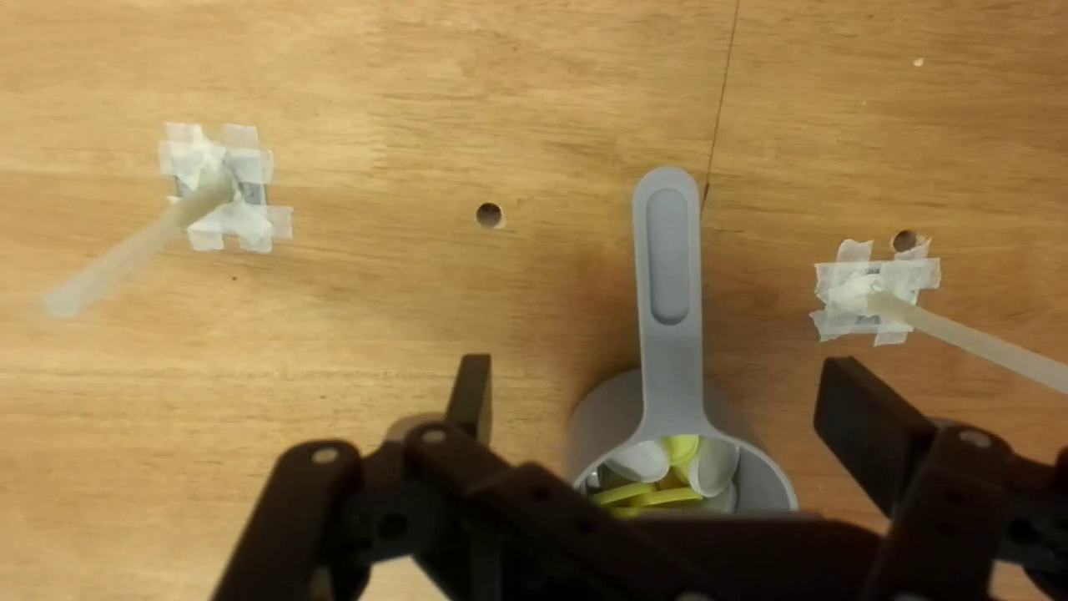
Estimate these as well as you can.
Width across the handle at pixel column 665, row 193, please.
0.019 meters
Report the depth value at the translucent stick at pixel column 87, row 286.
0.147 meters
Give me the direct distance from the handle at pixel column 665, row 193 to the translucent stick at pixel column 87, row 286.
0.149 meters
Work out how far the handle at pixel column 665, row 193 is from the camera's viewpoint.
0.174 meters
